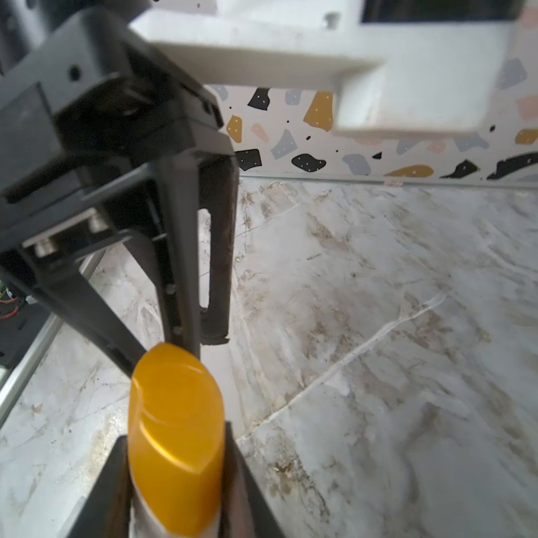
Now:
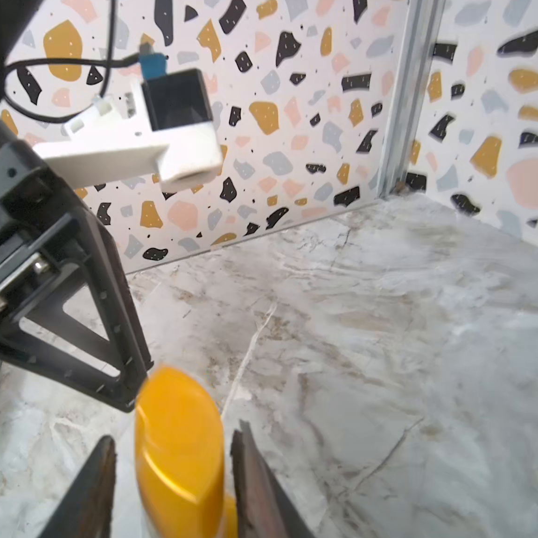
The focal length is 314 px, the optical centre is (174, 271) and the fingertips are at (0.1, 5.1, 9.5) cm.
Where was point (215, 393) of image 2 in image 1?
[305, 365]
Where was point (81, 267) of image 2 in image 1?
[149, 241]
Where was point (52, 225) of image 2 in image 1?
[118, 178]
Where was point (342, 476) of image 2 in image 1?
out of view
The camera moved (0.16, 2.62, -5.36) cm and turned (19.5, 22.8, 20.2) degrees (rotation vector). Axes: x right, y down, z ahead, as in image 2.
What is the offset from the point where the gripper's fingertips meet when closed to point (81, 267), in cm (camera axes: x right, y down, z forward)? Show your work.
In image 1: (149, 241)
Lens distortion: small
Corrected for the turn = (149, 241) rotated by (-19.5, -22.8, -20.2) degrees = (20, 389)
Shift in y = 389 - 267 = 122 px
Pixels from centre = 389 - 271 = 118 px
Depth = (focal length · move down - pixels from centre · move ahead) / shift = (314 · 2.62 - 118 · (-5.36)) / 122 = (822.68 - (-632.48)) / 122 = 1455.16 / 122 = 11.9 cm
Right of the camera = (x - centre x) · depth / focal length = (81 - 174) · 11.9 / 314 = -3.5 cm
Down from the camera = (y - centre y) · depth / focal length = (267 - 271) · 11.9 / 314 = -0.2 cm
From the fingertips = (right, down, depth) - fingertips = (-3.5, -0.2, 11.9) - (0.1, 5.1, 9.5) = (-3.6, -5.3, 2.4) cm
Is that point where the fingertips would close? no
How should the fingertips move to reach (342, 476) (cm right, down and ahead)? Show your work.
In image 1: out of view, so can't triangulate
Depth ≈ 24.5 cm
Right of the camera ≈ 13.1 cm
Down from the camera ≈ 14.9 cm
From the fingertips = (right, down, depth) - fingertips = (13.1, 14.9, 24.5) - (0.1, 5.1, 9.5) = (13.0, 9.8, 15.0) cm
Is that point where the fingertips would close? no
